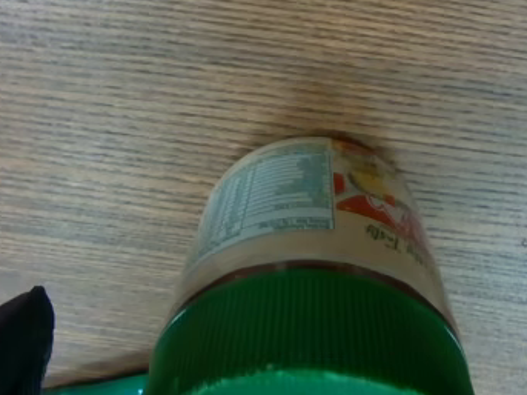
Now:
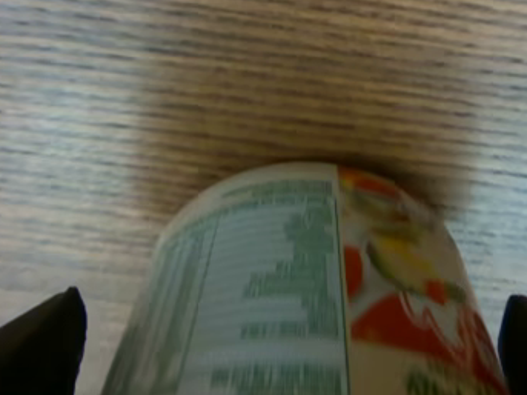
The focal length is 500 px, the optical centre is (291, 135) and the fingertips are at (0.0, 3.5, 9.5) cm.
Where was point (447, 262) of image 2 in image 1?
[401, 192]
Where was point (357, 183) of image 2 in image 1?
[344, 146]
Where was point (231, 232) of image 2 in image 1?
[265, 169]
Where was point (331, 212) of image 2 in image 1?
[326, 158]
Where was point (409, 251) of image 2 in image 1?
[375, 180]
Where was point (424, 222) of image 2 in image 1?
[388, 170]
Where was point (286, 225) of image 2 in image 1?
[298, 163]
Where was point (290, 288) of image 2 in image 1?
[301, 189]
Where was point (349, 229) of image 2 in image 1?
[337, 166]
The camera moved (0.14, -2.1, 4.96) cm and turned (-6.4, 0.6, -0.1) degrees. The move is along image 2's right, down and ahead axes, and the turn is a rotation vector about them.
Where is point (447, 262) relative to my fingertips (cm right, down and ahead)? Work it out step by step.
Match in image 1: (401, 192)
Lens distortion: small
Corrected for the turn = (401, 192) rotated by (6.4, -0.6, 0.1) degrees = (395, 136)
Disparity in y = 136 − 262 = -126 px
Pixels from centre = 136 − 135 = 1 px
Depth = (focal length × move down − pixels from centre × move ahead) / disparity = (500 × (-2.1) − 1 × 4.96) / (-126) = (-1050 − 4.96) / (-126) = -1054.96 / (-126) = 8.4 cm
Right of the camera = (x − centre x) × depth / focal length = (447 − 291) × 8.4 / 500 = 2.6 cm
Down from the camera = (y − centre y) × depth / focal length = (262 − 135) × 8.4 / 500 = 2.1 cm
From the fingertips = (right, down, depth) − fingertips = (2.6, 2.1, 8.4) − (0.0, 3.5, 9.5) = (2.6, -1.4, -1.1) cm
Between the fingers? maybe
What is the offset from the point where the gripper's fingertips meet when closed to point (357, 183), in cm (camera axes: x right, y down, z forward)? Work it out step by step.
Match in image 1: (344, 146)
Lens distortion: small
Corrected for the turn = (344, 146) rotated by (6.4, -0.6, 0.1) degrees = (339, 90)
Disparity in y = 90 − 183 = -93 px
Pixels from centre = 90 − 135 = -45 px
Depth = (focal length × move down − pixels from centre × move ahead) / disparity = (500 × (-2.1) − (-45) × 4.96) / (-93) = (-1050 − (-223.2)) / (-93) = -826.8 / (-93) = 8.9 cm
Right of the camera = (x − centre x) × depth / focal length = (357 − 291) × 8.9 / 500 = 1.2 cm
Down from the camera = (y − centre y) × depth / focal length = (183 − 135) × 8.9 / 500 = 0.9 cm
From the fingertips = (right, down, depth) − fingertips = (1.2, 0.9, 8.9) − (0.0, 3.5, 9.5) = (1.2, -2.6, -0.6) cm
Between the fingers? no
